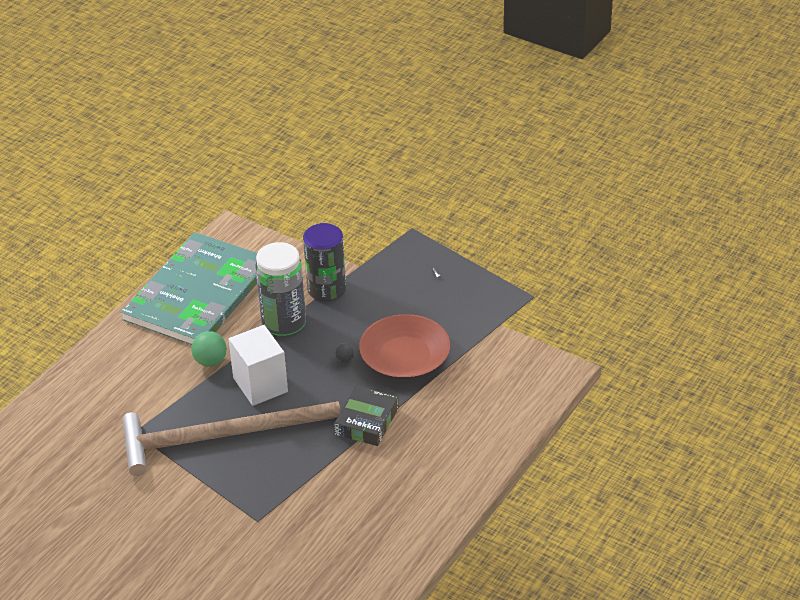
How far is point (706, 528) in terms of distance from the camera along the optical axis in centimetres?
335.0

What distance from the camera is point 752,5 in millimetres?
4690

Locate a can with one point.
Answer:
[324,261]

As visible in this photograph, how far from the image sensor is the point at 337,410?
2.695 metres

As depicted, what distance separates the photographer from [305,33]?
4.641 meters

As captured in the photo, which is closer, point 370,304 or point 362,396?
point 362,396

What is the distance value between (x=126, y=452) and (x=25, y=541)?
20.7 centimetres

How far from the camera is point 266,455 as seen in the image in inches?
104.63

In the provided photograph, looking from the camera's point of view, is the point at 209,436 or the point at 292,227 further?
the point at 292,227

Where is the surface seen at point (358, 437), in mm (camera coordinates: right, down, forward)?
(-64, 211, 2669)

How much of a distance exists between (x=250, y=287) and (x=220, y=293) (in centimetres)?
5.5

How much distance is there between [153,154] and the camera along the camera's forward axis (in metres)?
4.266

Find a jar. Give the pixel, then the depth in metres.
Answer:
(280, 288), 2.775 metres

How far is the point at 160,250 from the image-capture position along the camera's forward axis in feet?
13.115

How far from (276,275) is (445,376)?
0.314 meters

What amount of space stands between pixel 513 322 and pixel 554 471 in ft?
1.445

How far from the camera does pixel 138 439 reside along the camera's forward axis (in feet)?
8.708

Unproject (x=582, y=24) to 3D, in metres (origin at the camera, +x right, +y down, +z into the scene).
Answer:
(0.467, -0.705, 4.446)
